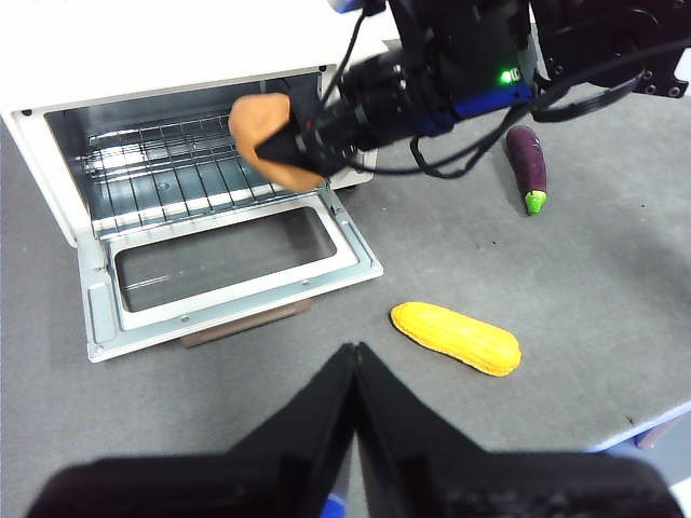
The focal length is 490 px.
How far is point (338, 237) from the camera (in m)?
0.55
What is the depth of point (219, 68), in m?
0.44
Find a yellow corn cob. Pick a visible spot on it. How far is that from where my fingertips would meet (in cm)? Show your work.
Where the fingertips would meet: at (357, 377), depth ≈ 12.3 cm
Yellow corn cob: at (483, 345), depth ≈ 48.0 cm
Ahead = object depth - fingertip depth = 48.0 - 12.3 = 35.7 cm
Right of the fingertips ≈ 12.5 cm
Down from the fingertips ≈ 5.5 cm
Distance = √(ahead² + right² + down²) = √(35.7² + 12.5² + 5.5²) = 38.2 cm
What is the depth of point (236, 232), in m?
0.60
